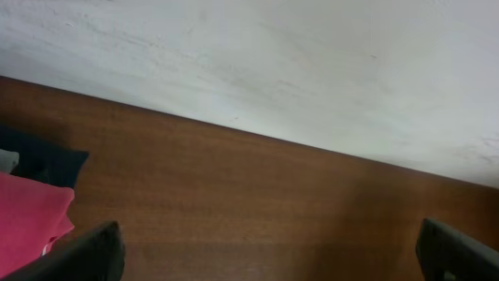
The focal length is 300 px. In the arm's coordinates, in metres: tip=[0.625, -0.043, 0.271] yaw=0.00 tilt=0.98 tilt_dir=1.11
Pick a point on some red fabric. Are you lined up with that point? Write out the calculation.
Red fabric: at (21, 221)
Going straight down, the gripper lands at: (119, 244)
Error right in the image ~ -0.073 m
Error up in the image ~ 0.009 m
Image right, in the arm's axes = (cos(yaw), sin(yaw)) = (cos(0.00), sin(0.00)) = (1.000, 0.000)
Image up, in the arm's axes = (-sin(yaw), cos(yaw)) = (0.000, 1.000)
Move = error right * image right + error up * image up = -0.073 * (1.000, 0.000) + 0.009 * (0.000, 1.000) = (-0.073, 0.009) m
New position = tip + move = (0.625, -0.043) + (-0.073, 0.009) = (0.552, -0.034) m
Length of the move = sqrt((-0.073)**2 + 0.009**2) = 0.074 m
Lined up (within 0.02 m)? 0.074 >= 0.02, so no
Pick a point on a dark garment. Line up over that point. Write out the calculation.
Dark garment: at (50, 164)
Going straight down, the gripper lands at: (119, 244)
Error right in the image ~ -0.074 m
Error up in the image ~ 0.064 m
Image right, in the arm's axes = (cos(yaw), sin(yaw)) = (cos(0.00), sin(0.00)) = (1.000, 0.000)
Image up, in the arm's axes = (-sin(yaw), cos(yaw)) = (0.000, 1.000)
Move = error right * image right + error up * image up = -0.074 * (1.000, 0.000) + 0.064 * (0.000, 1.000) = (-0.074, 0.064) m
New position = tip + move = (0.625, -0.043) + (-0.074, 0.064) = (0.551, 0.021) m
Length of the move = sqrt((-0.074)**2 + 0.064**2) = 0.098 m
Lined up before moving (within 0.02 m)? 0.098 >= 0.02, so no
